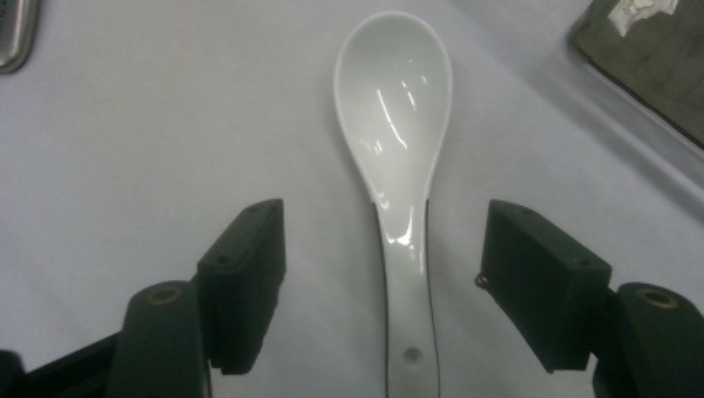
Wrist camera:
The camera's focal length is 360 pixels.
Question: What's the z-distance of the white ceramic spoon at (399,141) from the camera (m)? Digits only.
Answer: 0.140

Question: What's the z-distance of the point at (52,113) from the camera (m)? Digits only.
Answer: 0.149

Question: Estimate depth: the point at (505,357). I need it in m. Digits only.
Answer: 0.125

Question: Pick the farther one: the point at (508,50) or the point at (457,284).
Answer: point at (508,50)

